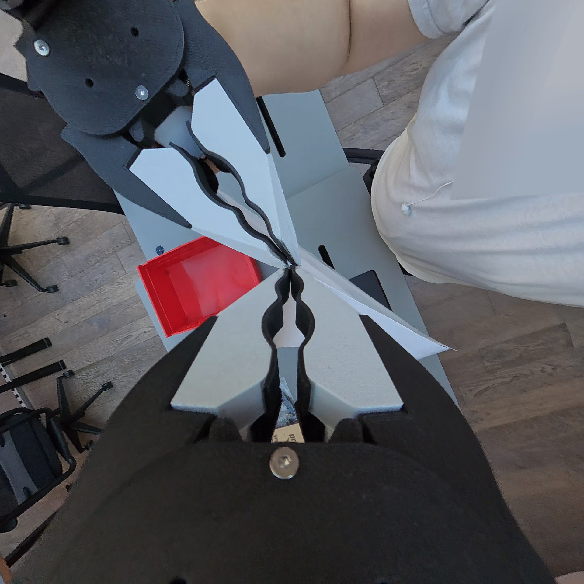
Seen from the camera, the spot at 311,372 lies at a depth of 7 centimetres.
Seen from the camera, the spot at 561,556 lies at a depth of 157 centimetres.
Seen from the camera, the spot at 367,102 lies at a depth of 136 centimetres.
Seen from the camera, the spot at 480,13 lies at a depth of 24 centimetres.
